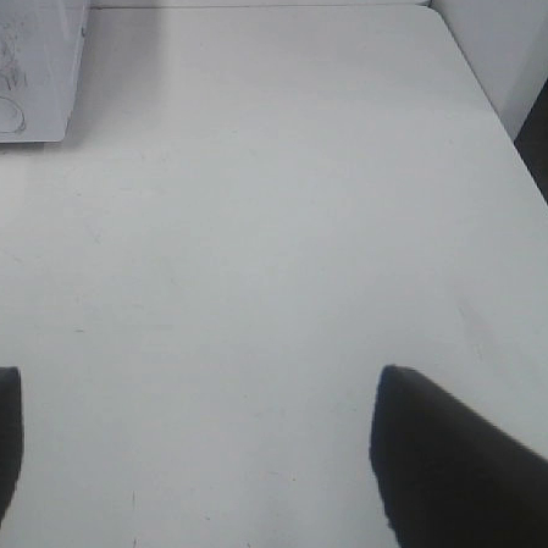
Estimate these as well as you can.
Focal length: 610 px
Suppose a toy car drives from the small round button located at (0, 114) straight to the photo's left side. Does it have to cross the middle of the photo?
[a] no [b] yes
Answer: a
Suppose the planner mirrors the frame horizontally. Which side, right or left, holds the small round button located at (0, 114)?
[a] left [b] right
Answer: b
